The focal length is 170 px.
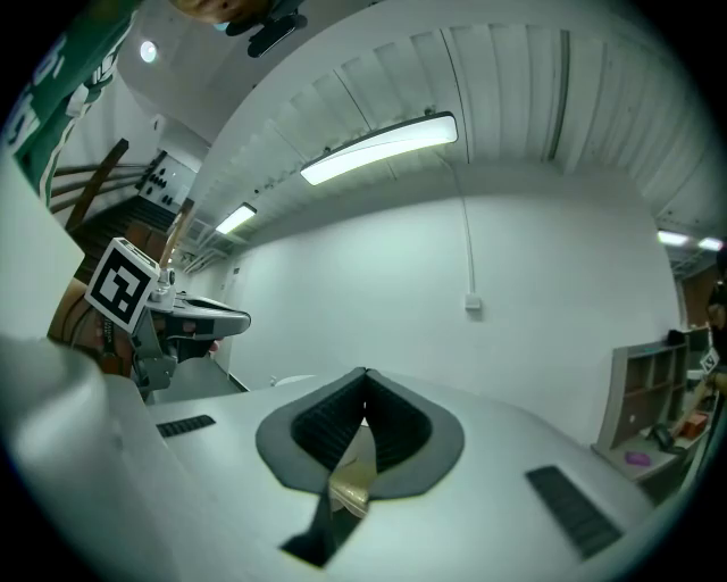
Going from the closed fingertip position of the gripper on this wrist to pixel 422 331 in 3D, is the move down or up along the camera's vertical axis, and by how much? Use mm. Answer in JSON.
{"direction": "down", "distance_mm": 204}

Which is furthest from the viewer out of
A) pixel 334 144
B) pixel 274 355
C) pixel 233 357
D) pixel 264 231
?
pixel 264 231

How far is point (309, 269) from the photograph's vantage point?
1.635 meters

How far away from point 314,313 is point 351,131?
154.6 cm

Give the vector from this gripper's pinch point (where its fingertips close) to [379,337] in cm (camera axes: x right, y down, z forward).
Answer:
(9.6, 26.4, 104.5)

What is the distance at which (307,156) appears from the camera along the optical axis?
50.86 inches

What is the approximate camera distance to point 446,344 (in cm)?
95.7

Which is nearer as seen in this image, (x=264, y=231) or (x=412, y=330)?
(x=412, y=330)

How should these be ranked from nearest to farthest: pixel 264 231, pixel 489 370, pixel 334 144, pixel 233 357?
pixel 489 370 → pixel 334 144 → pixel 233 357 → pixel 264 231

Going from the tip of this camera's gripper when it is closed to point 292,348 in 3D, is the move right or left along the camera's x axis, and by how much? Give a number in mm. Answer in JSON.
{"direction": "left", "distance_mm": 678}

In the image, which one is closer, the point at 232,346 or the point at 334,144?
the point at 334,144

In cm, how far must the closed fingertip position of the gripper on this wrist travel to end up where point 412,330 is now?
103.1

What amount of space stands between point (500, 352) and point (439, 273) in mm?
618

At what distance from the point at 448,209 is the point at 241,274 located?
2872 millimetres

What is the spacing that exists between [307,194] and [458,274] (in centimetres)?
181.3

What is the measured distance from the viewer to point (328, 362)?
1269 mm

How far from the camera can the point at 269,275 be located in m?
1.945

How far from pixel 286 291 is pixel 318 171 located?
1184 millimetres

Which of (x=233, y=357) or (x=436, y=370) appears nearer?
(x=436, y=370)

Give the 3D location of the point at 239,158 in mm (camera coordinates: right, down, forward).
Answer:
(-1272, -1317, 1221)

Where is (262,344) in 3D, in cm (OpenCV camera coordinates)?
(-114.3, 59.6, 167.7)

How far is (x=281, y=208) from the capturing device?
6.655 ft

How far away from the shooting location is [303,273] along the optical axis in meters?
1.657

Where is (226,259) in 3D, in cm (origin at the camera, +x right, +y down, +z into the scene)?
(-285.5, -63.3, 290.4)

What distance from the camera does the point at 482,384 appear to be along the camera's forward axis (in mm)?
805

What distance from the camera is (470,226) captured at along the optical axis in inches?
41.70

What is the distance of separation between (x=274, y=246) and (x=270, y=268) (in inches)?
13.56
